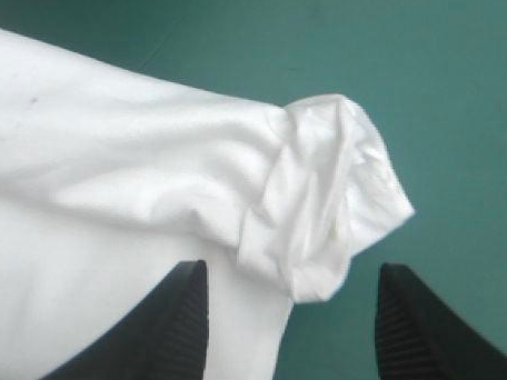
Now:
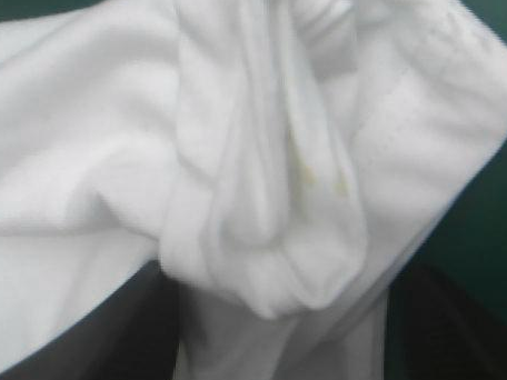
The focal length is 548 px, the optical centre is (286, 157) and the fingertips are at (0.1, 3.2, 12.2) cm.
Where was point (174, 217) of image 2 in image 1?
[247, 237]
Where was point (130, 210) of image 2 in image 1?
[217, 226]
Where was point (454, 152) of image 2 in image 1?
[365, 233]
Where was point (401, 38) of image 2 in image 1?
[358, 172]
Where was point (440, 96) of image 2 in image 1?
[367, 204]
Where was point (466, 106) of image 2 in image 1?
[378, 213]
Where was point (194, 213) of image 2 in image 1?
[260, 238]
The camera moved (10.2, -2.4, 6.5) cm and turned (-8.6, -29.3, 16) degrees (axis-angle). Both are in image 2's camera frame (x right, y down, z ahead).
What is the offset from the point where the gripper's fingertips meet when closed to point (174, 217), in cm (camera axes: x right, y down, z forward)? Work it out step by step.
Same point in image 1: (247, 237)
Lens distortion: small
Corrected for the turn = (247, 237) rotated by (8.6, 29.3, -16) degrees = (555, 123)
Disparity in x = 555 - 174 = 381 px
Pixels from centre = 555 - 286 = 269 px
Depth = (focal length · move right - pixels from centre · move ahead) / disparity = (548 · 10.2 - 269 · 6.5) / 381 = (5589.6 - 1748.5) / 381 = 3841.1 / 381 = 10.1 cm
Right of the camera = (x - centre x) · depth / focal length = (174 - 286) · 10.1 / 548 = -2.1 cm
Down from the camera = (y - centre y) · depth / focal length = (217 - 157) · 10.1 / 548 = 1.1 cm
Offset = (right, down, depth) - fingertips = (-2.1, 1.1, 10.1) - (0.1, 3.2, 12.2) = (-2.2, -2.1, -2.1) cm
Is that point where the fingertips would close? no
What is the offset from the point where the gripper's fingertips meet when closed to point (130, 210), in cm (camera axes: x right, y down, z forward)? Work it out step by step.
Same point in image 1: (217, 226)
Lens distortion: small
Corrected for the turn = (217, 226) rotated by (8.6, 29.3, -16) degrees = (517, 120)
Disparity in x = 517 - 130 = 387 px
Pixels from centre = 517 - 286 = 231 px
Depth = (focal length · move right - pixels from centre · move ahead) / disparity = (548 · 10.2 - 231 · 6.5) / 387 = (5589.6 - 1501.5) / 387 = 4088.1 / 387 = 10.6 cm
Right of the camera = (x - centre x) · depth / focal length = (130 - 286) · 10.6 / 548 = -3.0 cm
Down from the camera = (y - centre y) · depth / focal length = (210 - 157) · 10.6 / 548 = 1.0 cm
Offset = (right, down, depth) - fingertips = (-3.0, 1.0, 10.6) - (0.1, 3.2, 12.2) = (-3.1, -2.2, -1.6) cm
Is that point where the fingertips would close? no
